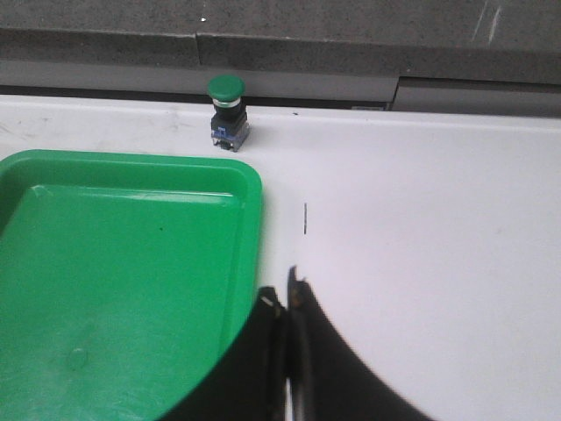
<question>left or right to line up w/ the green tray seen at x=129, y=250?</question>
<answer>left</answer>
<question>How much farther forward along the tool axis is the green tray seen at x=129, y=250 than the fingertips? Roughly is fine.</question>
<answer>0.25 metres</answer>
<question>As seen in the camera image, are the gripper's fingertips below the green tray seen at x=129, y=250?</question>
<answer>yes</answer>
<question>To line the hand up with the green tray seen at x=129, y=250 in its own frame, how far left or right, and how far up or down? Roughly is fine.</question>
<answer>0.14 metres left / 0.11 metres down</answer>
